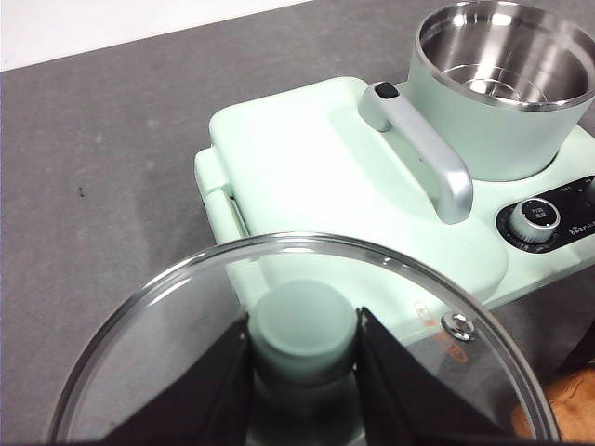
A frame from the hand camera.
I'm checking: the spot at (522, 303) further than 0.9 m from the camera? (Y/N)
N
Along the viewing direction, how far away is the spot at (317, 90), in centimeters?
The spot at (317, 90) sits about 41.7 cm away.
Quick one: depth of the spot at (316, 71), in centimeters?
Roughly 58.4 cm.
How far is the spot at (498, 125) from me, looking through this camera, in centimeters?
About 33.9 cm.
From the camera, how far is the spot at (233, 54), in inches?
About 24.2 in.
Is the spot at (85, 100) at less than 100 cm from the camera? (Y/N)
Y
